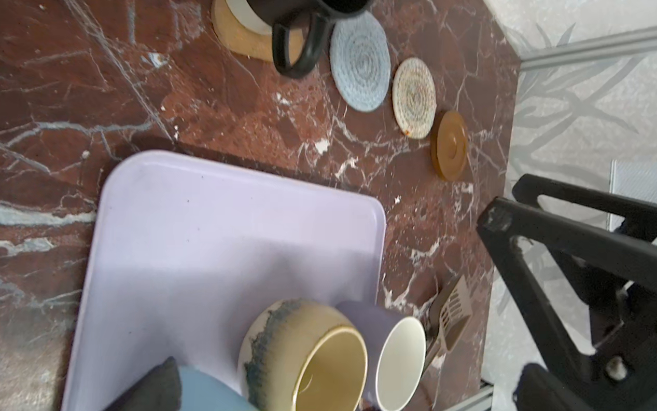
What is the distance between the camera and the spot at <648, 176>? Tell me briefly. It's 631 millimeters away.
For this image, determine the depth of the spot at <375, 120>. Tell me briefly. About 438 millimeters.
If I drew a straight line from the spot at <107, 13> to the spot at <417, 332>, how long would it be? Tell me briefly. They're about 379 millimeters apart.
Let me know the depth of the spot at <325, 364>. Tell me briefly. Roughly 330 millimeters from the viewpoint.
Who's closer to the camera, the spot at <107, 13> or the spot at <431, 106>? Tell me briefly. I'd say the spot at <107, 13>.
